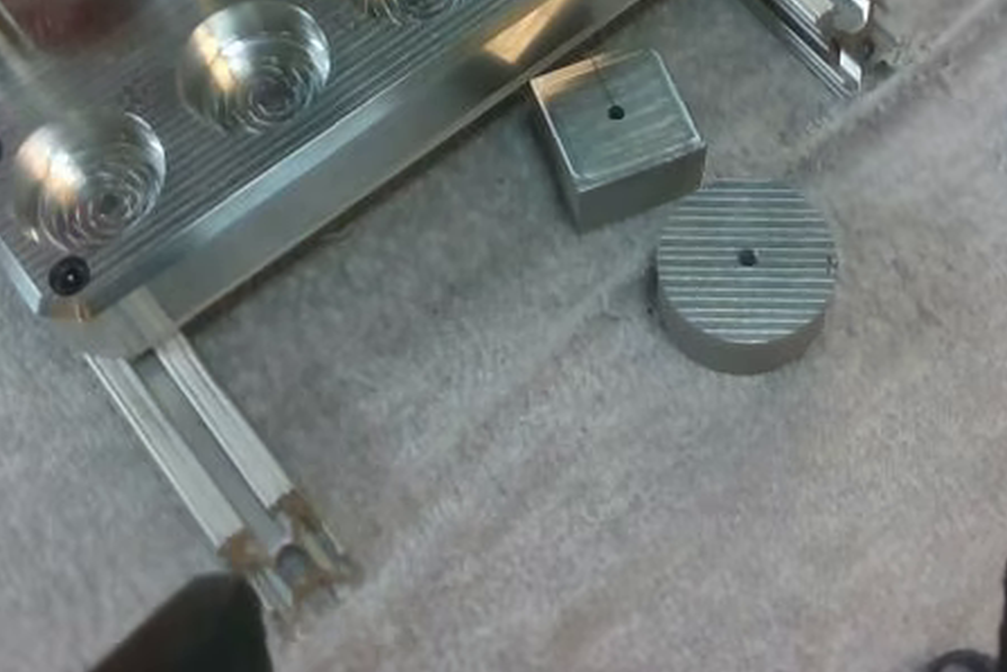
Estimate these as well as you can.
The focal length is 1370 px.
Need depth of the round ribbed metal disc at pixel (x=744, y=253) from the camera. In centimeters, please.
roughly 37.6 cm

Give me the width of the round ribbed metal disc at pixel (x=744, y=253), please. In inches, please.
roughly 1.9 in

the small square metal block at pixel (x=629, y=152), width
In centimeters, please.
roughly 4.0 cm

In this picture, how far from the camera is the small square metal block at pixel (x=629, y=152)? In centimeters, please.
roughly 38.8 cm

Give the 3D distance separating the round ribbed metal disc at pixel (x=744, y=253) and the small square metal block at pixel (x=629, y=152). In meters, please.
roughly 0.044 m

